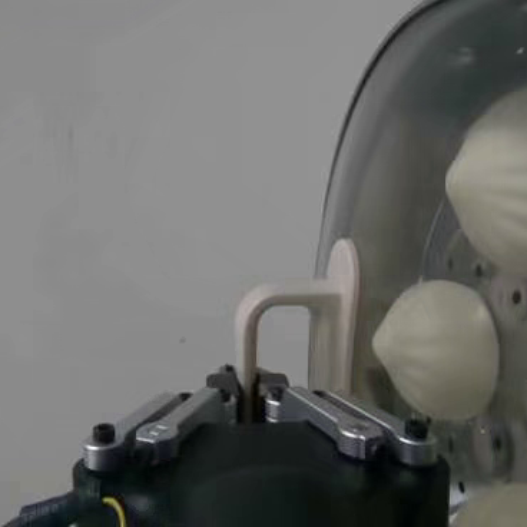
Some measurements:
How far does the steamed bun at pixel (434,341) lie from the point of view of this shot? (in millimetres) A rough figure will do. Roughly 239 mm.
In the real world, how wide is the steamed bun at pixel (434,341)? (in millimetres) A rough figure will do. Roughly 59 mm.
